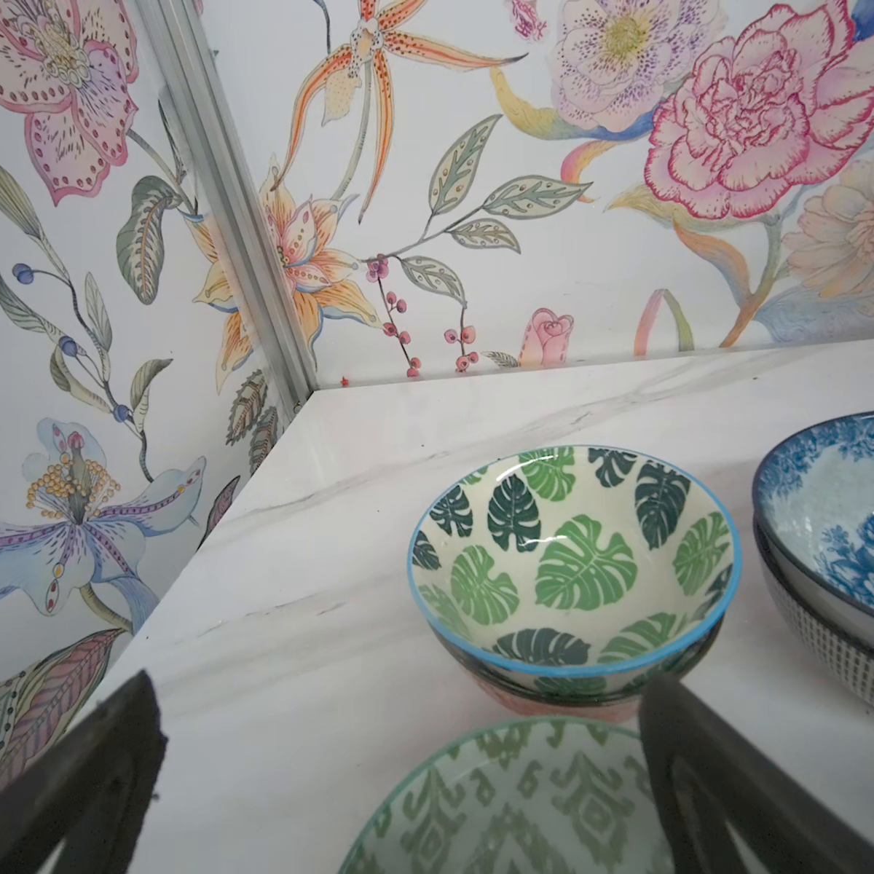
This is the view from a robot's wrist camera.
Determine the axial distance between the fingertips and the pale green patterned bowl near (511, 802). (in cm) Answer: 0.8 cm
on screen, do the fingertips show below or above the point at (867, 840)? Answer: above
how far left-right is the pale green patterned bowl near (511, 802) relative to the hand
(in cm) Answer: right: 2.8 cm
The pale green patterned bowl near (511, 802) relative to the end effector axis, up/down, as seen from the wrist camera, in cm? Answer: down: 4.7 cm
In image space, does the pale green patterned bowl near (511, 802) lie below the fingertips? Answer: yes
